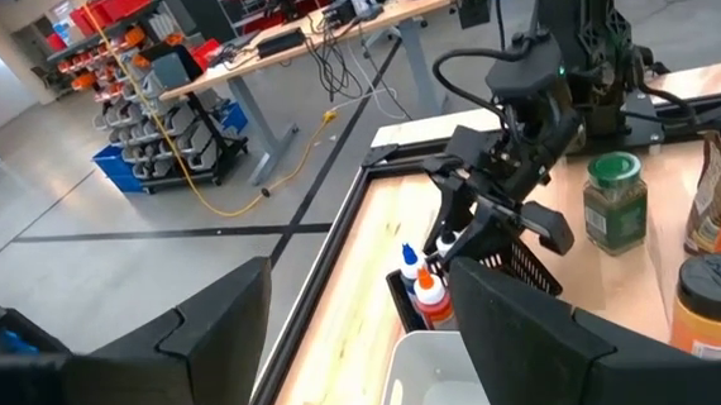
If a wiper moved rightward across the whole photo, which would it pass later, the bottle at (433, 300) or the green-lidded jar?
A: the bottle
B: the green-lidded jar
B
A sideways reach starts at the green-lidded jar and ends at the bottle at (433, 300). Which image direction is that, right or left?
A: right
B: left
B
Plotting raw top-origin pixel (x, y) centers on a standard y-up chart, which point sits nearer the chart's bottom, the bottle at (433, 300) or the green-lidded jar?
A: the bottle
B: the green-lidded jar
B
